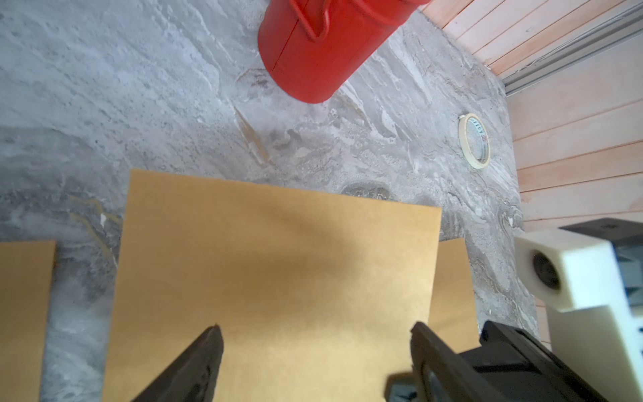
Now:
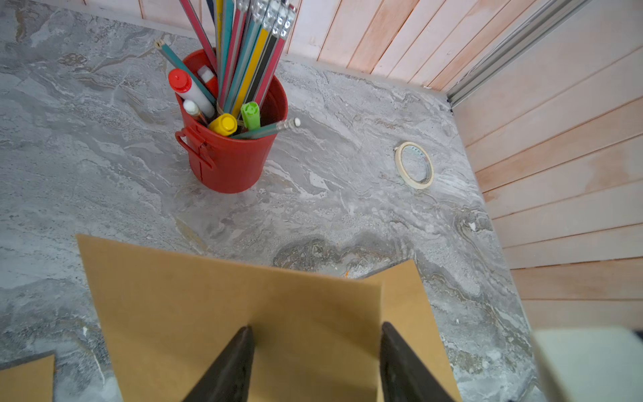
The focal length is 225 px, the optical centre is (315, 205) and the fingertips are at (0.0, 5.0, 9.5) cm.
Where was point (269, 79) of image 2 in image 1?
out of view
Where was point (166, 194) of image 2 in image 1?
[227, 72]
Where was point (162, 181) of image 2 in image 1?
[223, 53]
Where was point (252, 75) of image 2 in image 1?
out of view
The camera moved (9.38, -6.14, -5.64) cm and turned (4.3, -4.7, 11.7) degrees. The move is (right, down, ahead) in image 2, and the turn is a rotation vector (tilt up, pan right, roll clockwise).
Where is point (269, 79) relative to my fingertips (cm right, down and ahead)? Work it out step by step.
Match in image 1: out of view, so can't triangulate
Estimated depth ≈ 19.7 cm
Right of the camera ≈ -4.1 cm
Down from the camera ≈ -10.3 cm
Offset = (right, down, depth) − fingertips = (-4.1, -10.3, 19.7) − (0.0, 5.0, 9.5) = (-4.1, -15.3, 10.2) cm
If I closed now, would that point be between the fingertips? no
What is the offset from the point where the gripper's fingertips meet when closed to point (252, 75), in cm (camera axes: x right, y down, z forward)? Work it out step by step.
Match in image 1: out of view, so can't triangulate
Estimated depth ≈ 18.7 cm
Right of the camera ≈ -5.3 cm
Down from the camera ≈ -10.1 cm
Offset = (right, down, depth) − fingertips = (-5.3, -10.1, 18.7) − (0.0, 5.0, 9.5) = (-5.3, -15.1, 9.2) cm
If I closed now, would that point be between the fingertips? no
